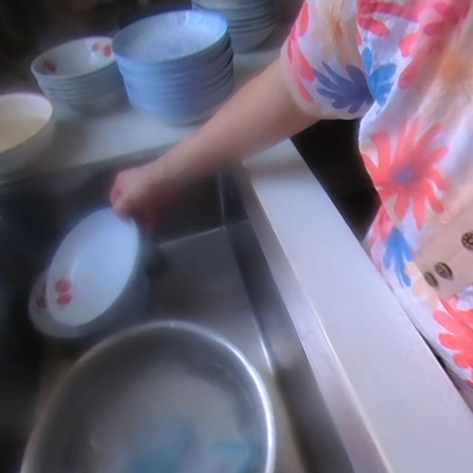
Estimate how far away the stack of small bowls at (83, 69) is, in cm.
61.2
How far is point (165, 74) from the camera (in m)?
0.517
